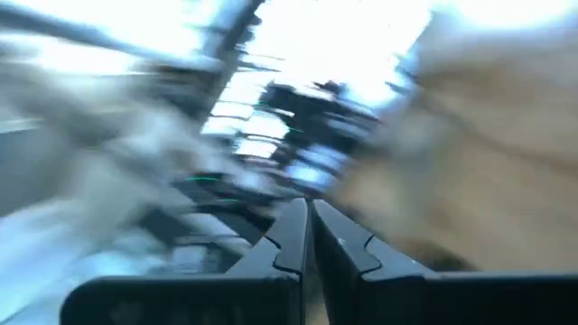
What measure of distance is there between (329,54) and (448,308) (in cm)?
219.3

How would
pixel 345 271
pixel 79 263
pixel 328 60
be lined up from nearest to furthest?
pixel 345 271 → pixel 79 263 → pixel 328 60

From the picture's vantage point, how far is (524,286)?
3.5 cm

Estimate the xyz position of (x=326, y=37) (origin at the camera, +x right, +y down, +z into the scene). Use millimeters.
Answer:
(270, -878, 2070)

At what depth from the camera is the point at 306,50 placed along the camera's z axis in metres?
2.111

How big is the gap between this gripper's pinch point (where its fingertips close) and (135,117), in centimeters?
171.6

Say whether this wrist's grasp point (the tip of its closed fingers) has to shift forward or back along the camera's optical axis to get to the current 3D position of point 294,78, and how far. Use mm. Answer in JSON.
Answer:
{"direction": "forward", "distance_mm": 2040}

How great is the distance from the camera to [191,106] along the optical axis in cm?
215.2

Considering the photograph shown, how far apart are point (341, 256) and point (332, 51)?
85.35 inches

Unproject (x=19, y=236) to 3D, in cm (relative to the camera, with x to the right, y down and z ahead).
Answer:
(-94.0, 26.0, 101.8)

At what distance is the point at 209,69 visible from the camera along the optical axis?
226.4cm

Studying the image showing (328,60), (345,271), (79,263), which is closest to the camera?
(345,271)

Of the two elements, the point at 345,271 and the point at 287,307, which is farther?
the point at 345,271

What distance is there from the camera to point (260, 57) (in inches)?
86.15

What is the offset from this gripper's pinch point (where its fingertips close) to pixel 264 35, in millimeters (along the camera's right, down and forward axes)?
(-189, -954, 2064)

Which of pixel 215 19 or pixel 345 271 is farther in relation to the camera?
pixel 215 19

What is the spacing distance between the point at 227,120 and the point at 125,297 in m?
2.319

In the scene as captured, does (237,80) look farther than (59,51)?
Yes

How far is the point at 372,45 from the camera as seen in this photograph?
1985mm

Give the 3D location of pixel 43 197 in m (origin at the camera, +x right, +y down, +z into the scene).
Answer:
(-0.974, 0.141, 1.159)

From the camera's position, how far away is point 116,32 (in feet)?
5.129

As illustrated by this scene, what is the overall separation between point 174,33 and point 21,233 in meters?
1.475

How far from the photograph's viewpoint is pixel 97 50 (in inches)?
59.89

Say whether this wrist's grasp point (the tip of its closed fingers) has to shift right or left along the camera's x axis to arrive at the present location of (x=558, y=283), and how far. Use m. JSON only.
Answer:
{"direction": "right", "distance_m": 0.022}

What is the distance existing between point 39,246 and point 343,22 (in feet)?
6.739

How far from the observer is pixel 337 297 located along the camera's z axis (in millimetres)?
73

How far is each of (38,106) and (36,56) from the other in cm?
22.8
